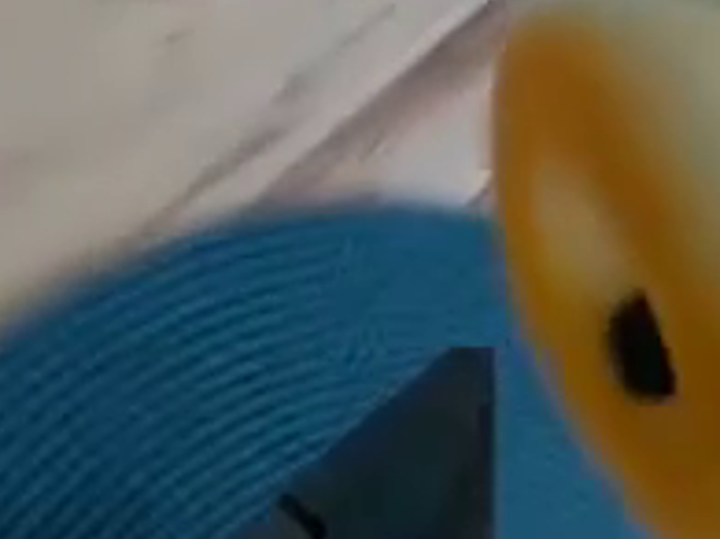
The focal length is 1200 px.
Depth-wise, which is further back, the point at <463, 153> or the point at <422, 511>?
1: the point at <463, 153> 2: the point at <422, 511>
1
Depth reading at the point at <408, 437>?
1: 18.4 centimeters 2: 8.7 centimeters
2
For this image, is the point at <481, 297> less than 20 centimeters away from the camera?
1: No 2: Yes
1
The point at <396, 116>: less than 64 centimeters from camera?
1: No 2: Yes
2
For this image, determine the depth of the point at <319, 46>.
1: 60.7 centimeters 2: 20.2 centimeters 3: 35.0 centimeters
3
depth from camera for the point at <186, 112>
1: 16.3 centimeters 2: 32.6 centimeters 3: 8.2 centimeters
2
